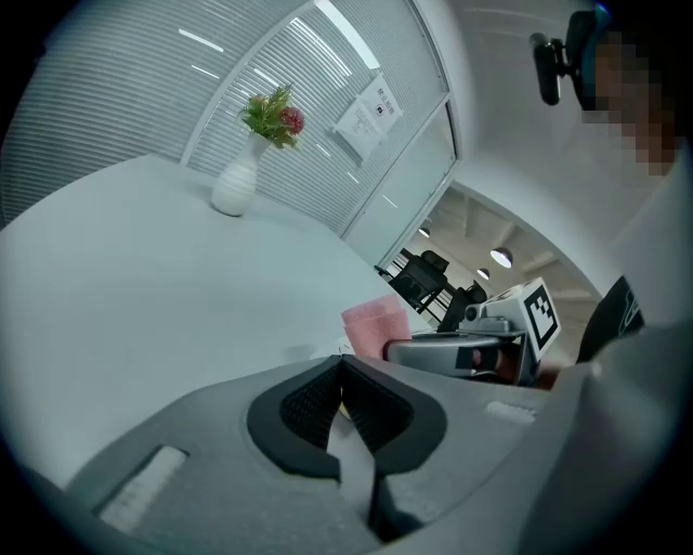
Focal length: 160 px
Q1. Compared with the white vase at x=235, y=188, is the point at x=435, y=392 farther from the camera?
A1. No

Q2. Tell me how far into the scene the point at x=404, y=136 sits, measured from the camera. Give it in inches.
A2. 39.6 inches

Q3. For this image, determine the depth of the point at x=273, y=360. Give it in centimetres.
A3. 14.7 centimetres

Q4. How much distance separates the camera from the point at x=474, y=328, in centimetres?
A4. 15.3 centimetres

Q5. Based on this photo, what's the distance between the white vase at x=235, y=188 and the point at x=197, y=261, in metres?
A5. 0.231 metres

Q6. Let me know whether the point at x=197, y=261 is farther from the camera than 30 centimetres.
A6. No

